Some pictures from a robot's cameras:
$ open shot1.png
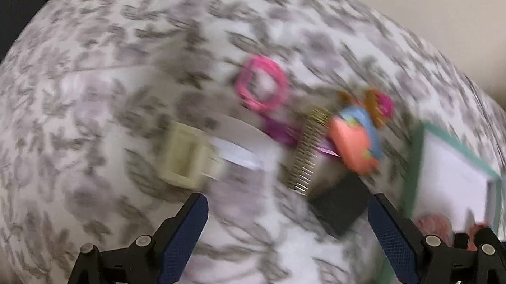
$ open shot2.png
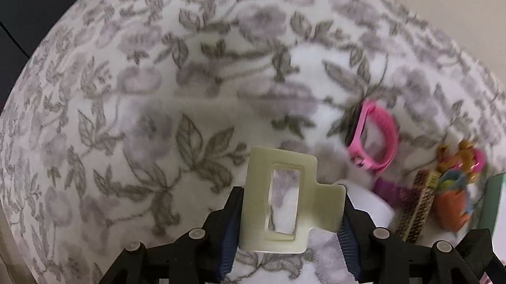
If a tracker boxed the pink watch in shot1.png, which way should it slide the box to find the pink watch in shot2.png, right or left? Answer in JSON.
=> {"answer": "right"}
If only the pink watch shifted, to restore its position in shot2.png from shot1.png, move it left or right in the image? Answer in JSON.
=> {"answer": "right"}
